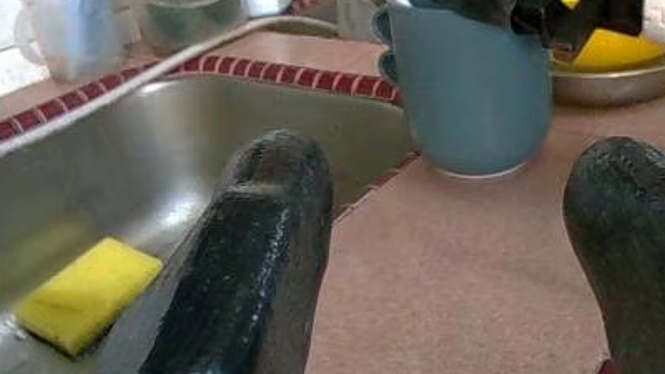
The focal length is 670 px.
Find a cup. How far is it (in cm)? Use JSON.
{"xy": [471, 80], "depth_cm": 32.5}
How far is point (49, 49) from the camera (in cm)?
57.7
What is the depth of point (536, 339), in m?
0.248
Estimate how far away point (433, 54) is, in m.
0.325
